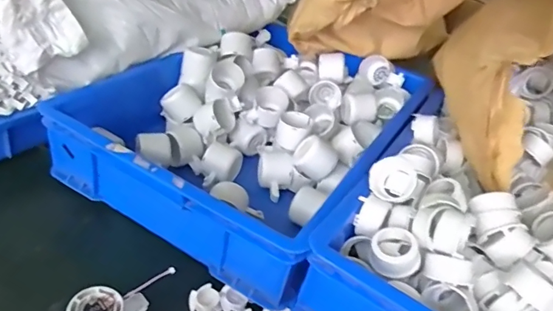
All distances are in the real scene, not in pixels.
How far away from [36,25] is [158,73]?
0.675ft

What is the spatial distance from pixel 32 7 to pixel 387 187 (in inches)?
21.20

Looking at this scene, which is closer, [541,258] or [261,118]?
[541,258]

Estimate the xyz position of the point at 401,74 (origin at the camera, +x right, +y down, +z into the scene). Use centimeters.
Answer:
(23.9, -15.5, 88.4)

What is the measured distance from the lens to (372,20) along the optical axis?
86.1 centimetres

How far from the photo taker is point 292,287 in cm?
54.1

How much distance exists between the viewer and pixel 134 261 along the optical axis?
0.585m

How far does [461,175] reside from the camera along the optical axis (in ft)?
2.180

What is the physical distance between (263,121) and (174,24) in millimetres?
228

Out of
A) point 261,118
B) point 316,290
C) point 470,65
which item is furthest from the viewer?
point 261,118

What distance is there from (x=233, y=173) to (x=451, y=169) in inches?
12.73

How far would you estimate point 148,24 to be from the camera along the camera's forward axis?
758 millimetres

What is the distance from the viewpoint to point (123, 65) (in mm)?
737

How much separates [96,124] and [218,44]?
0.932ft

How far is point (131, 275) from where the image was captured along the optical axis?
1.876 ft

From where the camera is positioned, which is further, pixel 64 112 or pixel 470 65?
pixel 470 65

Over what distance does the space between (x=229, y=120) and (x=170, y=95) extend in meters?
0.115

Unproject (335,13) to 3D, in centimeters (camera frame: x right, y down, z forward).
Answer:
(9.7, -23.8, 76.9)

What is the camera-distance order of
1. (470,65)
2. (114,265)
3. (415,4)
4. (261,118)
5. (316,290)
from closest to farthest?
1. (316,290)
2. (114,265)
3. (470,65)
4. (261,118)
5. (415,4)

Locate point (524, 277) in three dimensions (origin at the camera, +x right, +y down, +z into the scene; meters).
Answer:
(0.250, 0.124, 0.472)

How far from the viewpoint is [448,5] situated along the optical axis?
34.19 inches

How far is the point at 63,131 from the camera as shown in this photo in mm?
619
